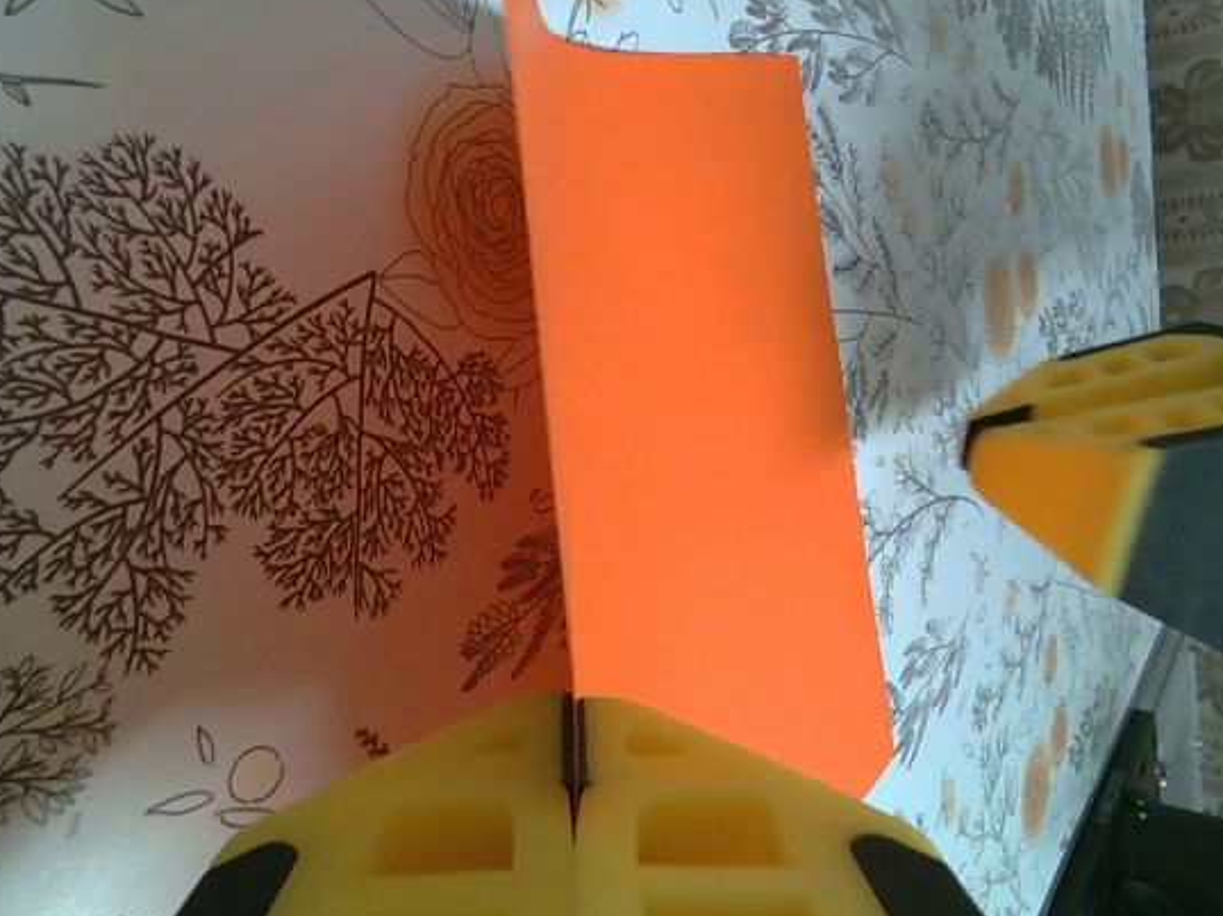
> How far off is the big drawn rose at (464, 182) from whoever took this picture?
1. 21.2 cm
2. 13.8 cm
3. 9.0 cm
2
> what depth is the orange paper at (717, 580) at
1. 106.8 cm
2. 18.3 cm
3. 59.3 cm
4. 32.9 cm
2
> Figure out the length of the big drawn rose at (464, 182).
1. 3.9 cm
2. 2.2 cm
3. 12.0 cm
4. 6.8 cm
1
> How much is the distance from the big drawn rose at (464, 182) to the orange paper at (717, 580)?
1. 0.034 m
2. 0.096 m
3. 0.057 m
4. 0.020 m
2
